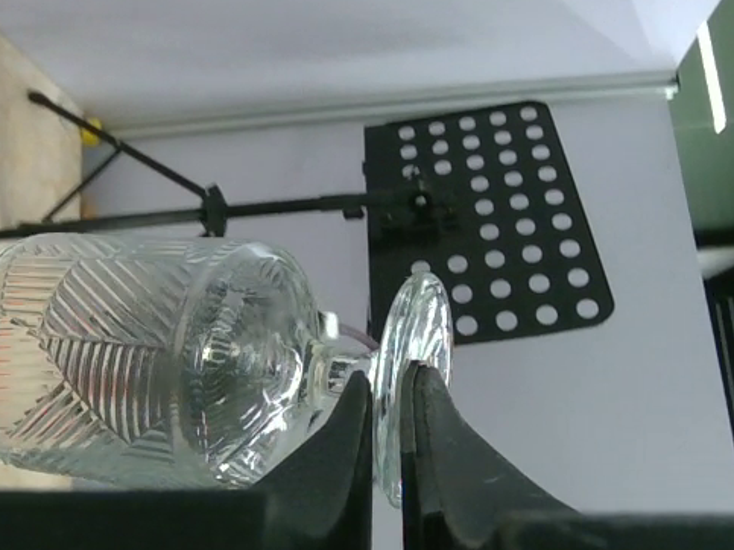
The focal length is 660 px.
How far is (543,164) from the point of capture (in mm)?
843

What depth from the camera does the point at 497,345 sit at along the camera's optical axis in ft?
3.168

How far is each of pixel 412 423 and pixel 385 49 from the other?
907 millimetres

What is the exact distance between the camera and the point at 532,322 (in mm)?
692

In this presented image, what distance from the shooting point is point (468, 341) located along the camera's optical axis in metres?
0.694

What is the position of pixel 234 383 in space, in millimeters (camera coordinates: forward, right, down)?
(161, -32, 26)

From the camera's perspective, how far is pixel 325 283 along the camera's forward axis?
3.333 feet

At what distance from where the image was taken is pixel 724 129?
1.738 metres

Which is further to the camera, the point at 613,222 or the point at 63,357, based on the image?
the point at 613,222

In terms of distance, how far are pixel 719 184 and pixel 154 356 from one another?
2331 millimetres

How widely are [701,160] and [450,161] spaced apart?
1.393 metres

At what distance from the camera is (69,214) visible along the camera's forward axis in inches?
38.54

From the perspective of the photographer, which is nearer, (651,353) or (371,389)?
(371,389)

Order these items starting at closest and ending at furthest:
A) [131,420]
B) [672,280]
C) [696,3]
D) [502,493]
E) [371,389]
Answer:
[502,493] < [371,389] < [131,420] < [696,3] < [672,280]

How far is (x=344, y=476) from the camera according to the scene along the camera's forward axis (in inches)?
3.31

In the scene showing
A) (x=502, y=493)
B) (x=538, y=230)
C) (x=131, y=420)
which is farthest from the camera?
(x=538, y=230)

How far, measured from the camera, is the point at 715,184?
6.943ft

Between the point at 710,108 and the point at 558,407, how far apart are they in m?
1.088

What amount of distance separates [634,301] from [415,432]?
94.2cm

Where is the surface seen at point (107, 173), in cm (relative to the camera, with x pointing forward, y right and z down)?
(110.1, -42.5, -16.5)

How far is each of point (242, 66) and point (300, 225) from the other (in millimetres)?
249

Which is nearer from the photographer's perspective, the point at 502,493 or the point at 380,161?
the point at 502,493

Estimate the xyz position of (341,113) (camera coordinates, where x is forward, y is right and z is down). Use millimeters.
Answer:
(1074, -40, -261)
